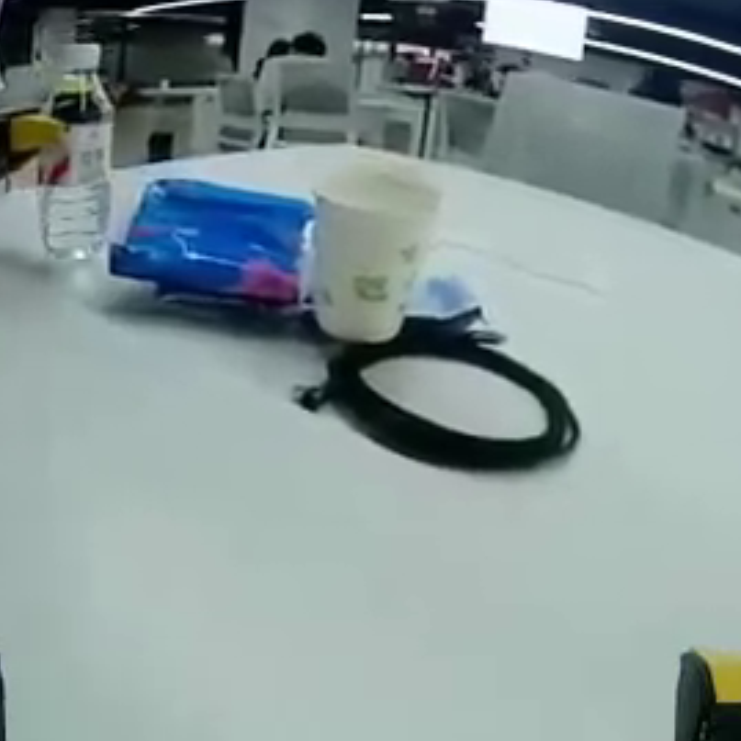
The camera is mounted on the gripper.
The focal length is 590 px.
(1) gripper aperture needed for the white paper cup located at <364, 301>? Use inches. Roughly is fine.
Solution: around 2in
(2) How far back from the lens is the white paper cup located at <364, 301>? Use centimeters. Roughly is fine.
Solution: around 32cm
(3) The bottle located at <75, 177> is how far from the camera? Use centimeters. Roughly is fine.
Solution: around 42cm
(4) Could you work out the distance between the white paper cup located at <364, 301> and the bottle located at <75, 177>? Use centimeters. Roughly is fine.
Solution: around 27cm
